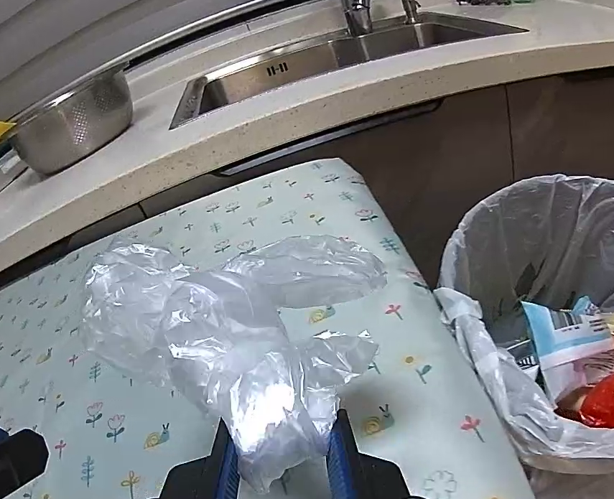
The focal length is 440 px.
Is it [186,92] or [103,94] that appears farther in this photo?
[186,92]

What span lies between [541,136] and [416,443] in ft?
1.791

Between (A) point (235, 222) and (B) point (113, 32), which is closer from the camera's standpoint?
(A) point (235, 222)

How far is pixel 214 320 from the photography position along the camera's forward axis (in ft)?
0.428

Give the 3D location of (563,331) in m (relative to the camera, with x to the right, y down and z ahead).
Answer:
(0.190, 0.053, 0.287)

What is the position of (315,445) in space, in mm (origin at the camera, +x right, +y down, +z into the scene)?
(3, 52, 112)

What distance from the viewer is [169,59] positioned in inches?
37.85

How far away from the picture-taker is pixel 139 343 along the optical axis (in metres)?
0.134

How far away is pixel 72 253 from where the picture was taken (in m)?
0.541

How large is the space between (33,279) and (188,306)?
0.520 m

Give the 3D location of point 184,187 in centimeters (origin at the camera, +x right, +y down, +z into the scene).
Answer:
(-14.9, -7.8, 53.0)

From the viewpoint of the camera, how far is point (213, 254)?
40.6 centimetres

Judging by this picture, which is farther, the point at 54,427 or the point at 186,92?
the point at 186,92

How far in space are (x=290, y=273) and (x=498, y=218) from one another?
24.9cm

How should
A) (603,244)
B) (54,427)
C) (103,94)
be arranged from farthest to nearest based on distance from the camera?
(103,94) > (603,244) > (54,427)

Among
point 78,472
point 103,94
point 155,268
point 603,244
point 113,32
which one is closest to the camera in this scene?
point 155,268

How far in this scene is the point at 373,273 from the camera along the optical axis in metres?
0.163

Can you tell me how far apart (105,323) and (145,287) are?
0.062 ft

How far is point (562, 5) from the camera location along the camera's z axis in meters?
0.783

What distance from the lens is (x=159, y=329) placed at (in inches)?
5.20

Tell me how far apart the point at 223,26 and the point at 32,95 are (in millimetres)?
511

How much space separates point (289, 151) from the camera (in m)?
0.524

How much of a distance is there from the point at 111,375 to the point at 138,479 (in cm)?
10.7
